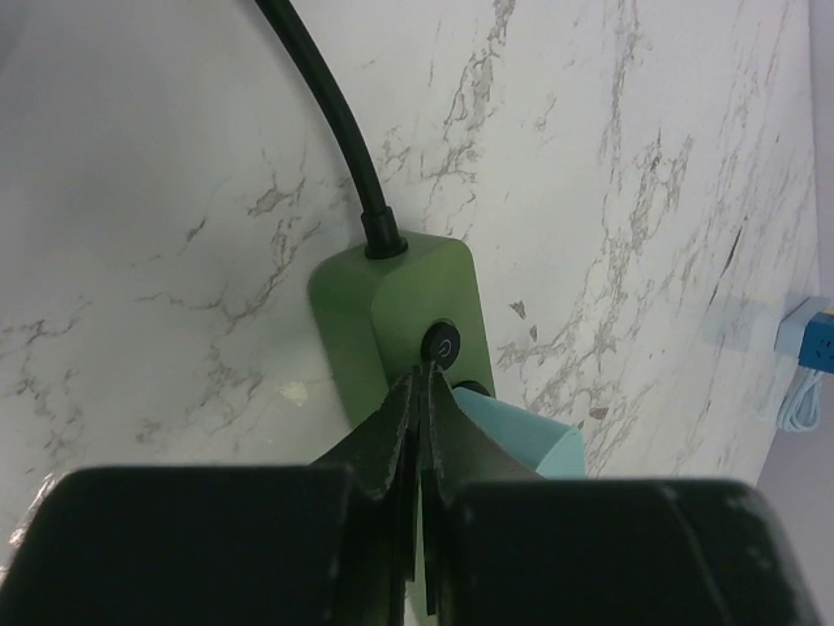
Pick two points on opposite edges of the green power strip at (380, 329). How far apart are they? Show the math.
Actual size ≈ 5.2 cm
Opposite edges: (323, 342), (480, 308)
Size in the image = √((480 − 323)² + (342 − 308)²) = 161 px
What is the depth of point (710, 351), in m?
0.459
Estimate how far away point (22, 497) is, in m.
0.118
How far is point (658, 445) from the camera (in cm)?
41.7
